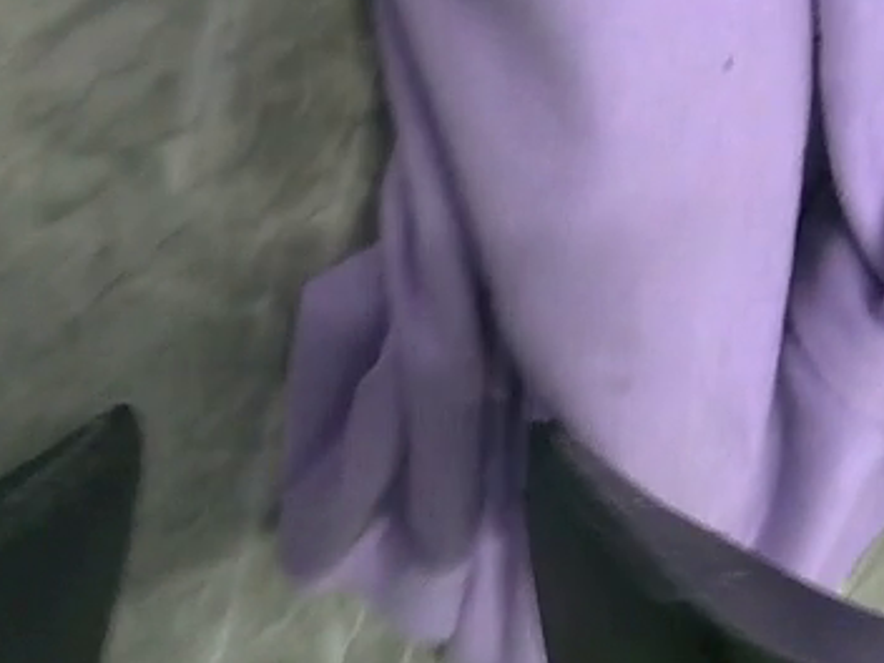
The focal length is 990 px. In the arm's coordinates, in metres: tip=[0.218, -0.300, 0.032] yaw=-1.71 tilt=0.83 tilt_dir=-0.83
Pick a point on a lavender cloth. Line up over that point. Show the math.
Lavender cloth: at (701, 229)
Spot straight below the gripper: (263, 401)
Error right in the picture ≈ 0.054 m
Error up in the picture ≈ 0.031 m
Picture right, in the arm's axes = (cos(yaw), sin(yaw)) = (cos(-1.71), sin(-1.71)) = (-0.139, -0.990)
Picture up, in the arm's axes = (-sin(yaw), cos(yaw)) = (0.990, -0.139)
Move = error right × picture right + error up × picture up = 0.054 × (-0.139, -0.990) + 0.031 × (0.990, -0.139) = (0.023, -0.058) m
Target = tip + move = (0.218, -0.300) + (0.023, -0.058) = (0.241, -0.358) m
Distance to move = √(0.023² + (-0.058)²) = 0.062 m
Already lined up (within 0.02 m)? 0.062 ≥ 0.02, so no
